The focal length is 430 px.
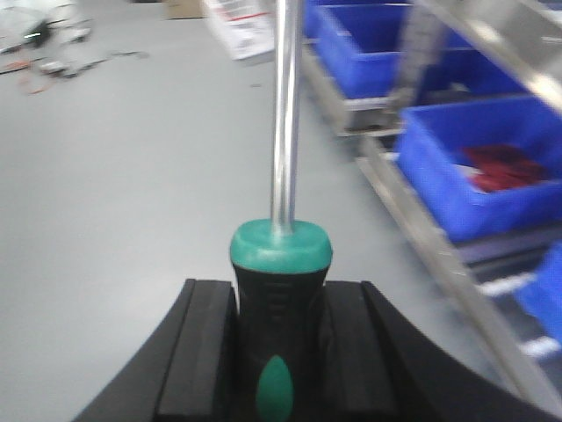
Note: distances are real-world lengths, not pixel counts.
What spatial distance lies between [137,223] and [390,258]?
877 mm

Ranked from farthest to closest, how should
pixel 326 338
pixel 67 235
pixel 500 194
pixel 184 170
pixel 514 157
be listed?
pixel 184 170 > pixel 67 235 > pixel 514 157 > pixel 500 194 > pixel 326 338

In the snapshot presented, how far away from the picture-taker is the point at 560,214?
111.8 cm

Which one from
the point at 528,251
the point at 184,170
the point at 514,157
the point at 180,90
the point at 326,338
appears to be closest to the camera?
the point at 326,338

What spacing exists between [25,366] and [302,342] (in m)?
1.38

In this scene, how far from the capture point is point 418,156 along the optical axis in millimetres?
1107

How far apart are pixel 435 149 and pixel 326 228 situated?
0.57 meters

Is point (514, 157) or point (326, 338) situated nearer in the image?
point (326, 338)

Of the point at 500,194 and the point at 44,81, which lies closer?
the point at 500,194

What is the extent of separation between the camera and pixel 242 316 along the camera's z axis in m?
0.11

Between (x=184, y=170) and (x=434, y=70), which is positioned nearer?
(x=434, y=70)

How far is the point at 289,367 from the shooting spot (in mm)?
105

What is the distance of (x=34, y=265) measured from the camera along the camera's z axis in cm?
142.0

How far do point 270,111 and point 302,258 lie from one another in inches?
74.58

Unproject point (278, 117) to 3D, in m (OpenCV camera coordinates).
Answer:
(0.000, -0.021, 0.116)

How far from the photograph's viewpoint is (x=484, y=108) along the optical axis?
119.9 cm

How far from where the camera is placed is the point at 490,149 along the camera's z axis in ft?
4.25

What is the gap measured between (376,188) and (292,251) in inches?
46.12

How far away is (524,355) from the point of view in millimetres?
848

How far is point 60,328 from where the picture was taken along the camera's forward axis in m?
1.28

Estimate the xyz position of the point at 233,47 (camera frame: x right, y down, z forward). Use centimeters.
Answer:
(-24.2, -76.5, 222.2)

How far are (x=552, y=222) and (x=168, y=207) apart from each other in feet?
3.93

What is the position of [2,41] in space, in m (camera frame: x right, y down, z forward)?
(-1.526, -0.851, 2.392)
